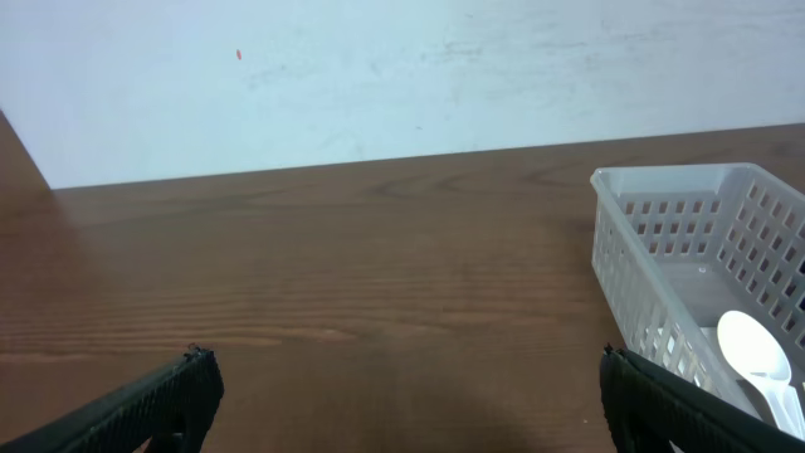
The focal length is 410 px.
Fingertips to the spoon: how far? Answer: approx. 295 mm
